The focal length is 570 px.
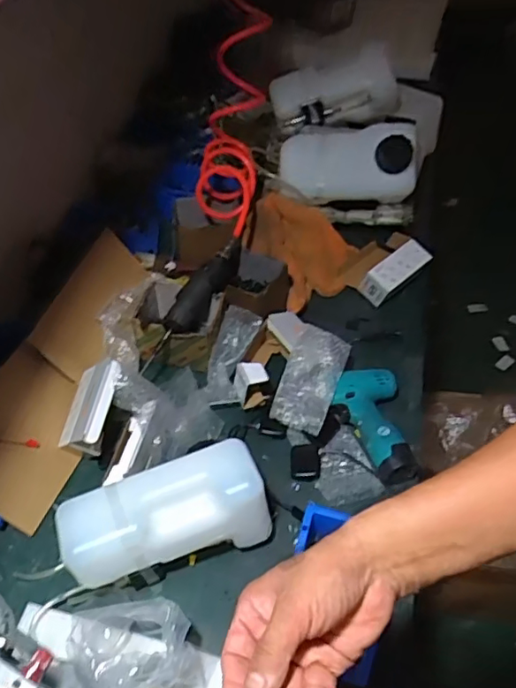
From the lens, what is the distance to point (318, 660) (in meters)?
0.385

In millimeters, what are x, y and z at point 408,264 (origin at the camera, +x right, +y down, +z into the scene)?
(278, -145, 1132)

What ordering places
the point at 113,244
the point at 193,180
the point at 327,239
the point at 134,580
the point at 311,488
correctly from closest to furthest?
the point at 134,580
the point at 311,488
the point at 113,244
the point at 327,239
the point at 193,180

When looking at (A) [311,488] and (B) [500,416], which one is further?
(B) [500,416]

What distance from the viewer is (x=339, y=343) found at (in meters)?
0.946

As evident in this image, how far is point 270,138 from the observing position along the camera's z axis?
55.17 inches

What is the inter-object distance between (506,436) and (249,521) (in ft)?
1.234

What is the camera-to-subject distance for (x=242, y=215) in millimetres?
1115

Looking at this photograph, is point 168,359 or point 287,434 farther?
point 168,359

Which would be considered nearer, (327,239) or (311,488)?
(311,488)

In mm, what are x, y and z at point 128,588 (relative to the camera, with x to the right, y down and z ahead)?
(-170, 322, 717)

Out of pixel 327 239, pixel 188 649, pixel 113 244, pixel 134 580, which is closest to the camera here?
pixel 188 649

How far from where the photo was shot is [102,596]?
709 millimetres

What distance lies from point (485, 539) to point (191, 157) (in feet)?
3.790

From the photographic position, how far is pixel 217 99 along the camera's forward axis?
142.9cm

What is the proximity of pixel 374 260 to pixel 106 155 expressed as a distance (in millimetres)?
646

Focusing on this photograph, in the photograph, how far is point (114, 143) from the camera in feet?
4.350

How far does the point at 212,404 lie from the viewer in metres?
0.914

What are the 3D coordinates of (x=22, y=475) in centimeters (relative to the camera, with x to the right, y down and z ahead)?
(-34.3, 19.1, 79.3)

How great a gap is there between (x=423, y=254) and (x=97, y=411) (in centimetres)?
69.9

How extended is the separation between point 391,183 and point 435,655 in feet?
3.615

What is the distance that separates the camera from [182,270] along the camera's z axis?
3.985 feet

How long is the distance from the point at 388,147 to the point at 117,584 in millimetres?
924
